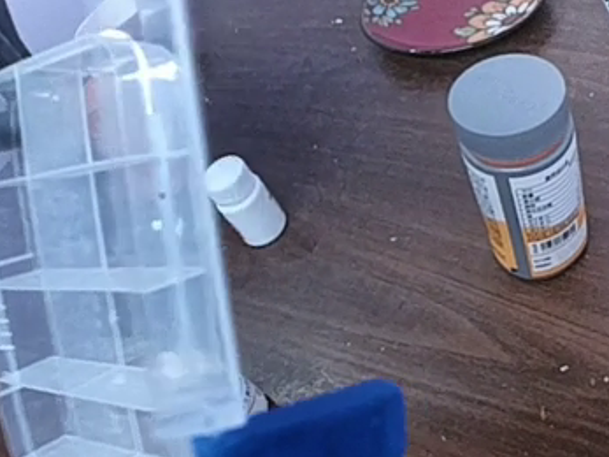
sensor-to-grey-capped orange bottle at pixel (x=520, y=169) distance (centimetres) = 23.5
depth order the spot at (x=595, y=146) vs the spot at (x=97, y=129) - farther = spot at (x=595, y=146)
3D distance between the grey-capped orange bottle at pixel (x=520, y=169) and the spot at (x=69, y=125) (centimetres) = 18.2
